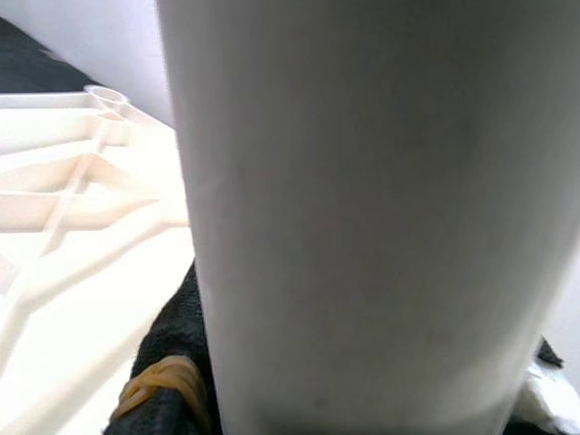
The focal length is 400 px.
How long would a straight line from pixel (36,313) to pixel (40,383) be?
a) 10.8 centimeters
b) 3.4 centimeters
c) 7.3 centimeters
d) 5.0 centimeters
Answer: d) 5.0 centimeters
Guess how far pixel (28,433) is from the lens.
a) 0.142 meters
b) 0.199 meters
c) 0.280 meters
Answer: b) 0.199 meters
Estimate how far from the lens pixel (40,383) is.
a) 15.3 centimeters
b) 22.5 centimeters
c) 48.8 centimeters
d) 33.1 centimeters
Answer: b) 22.5 centimeters
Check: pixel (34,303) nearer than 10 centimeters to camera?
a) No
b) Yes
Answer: a) No
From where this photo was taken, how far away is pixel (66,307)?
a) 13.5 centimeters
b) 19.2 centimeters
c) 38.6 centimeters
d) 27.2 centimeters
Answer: d) 27.2 centimeters
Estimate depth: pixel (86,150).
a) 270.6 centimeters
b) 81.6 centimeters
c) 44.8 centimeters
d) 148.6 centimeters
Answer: c) 44.8 centimeters
